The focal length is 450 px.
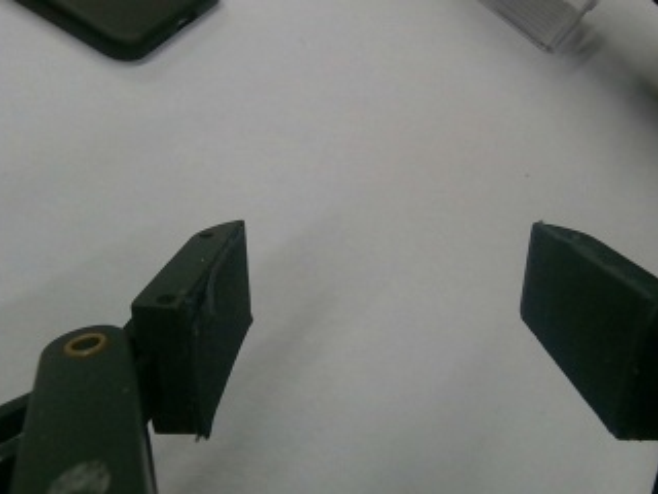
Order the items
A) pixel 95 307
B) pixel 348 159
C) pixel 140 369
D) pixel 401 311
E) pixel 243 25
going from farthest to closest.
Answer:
pixel 243 25, pixel 348 159, pixel 401 311, pixel 95 307, pixel 140 369

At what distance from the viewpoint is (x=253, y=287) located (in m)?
0.161

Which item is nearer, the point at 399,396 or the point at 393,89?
the point at 399,396

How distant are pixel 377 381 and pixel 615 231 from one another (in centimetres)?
17.5

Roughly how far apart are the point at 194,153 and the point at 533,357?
0.163 meters

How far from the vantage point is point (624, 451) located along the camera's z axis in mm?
175

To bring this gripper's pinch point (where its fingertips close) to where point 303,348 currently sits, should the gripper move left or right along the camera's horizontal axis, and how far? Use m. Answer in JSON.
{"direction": "left", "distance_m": 0.022}

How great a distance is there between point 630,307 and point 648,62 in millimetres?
401

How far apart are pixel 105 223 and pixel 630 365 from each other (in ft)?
0.505

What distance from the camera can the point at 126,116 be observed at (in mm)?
179

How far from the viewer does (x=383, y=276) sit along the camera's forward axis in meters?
0.180

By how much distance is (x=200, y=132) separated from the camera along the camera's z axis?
18.6 centimetres

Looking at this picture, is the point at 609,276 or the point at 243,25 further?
the point at 243,25

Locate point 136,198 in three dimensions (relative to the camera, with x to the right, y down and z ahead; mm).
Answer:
(-69, -18, 163)

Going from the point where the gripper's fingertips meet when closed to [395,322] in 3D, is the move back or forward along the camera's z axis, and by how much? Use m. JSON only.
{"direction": "forward", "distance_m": 0.060}

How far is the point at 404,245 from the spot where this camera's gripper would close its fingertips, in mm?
82

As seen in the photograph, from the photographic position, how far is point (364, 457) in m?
0.144

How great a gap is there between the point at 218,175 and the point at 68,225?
5.6 cm

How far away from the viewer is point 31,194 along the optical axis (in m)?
0.152

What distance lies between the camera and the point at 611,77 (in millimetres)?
330

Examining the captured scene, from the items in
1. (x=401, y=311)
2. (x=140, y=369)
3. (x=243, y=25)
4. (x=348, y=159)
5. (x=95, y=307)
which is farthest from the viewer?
(x=243, y=25)

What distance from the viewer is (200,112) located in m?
0.191

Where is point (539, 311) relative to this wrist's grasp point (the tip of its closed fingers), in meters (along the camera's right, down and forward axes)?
(0.034, 0.013, -0.012)

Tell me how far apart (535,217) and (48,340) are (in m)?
0.216

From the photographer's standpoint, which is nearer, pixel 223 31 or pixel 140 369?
pixel 140 369

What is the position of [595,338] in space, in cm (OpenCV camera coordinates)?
(4.9, 1.7, 8.1)

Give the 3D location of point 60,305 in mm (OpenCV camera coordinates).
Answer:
(-82, 18, 138)
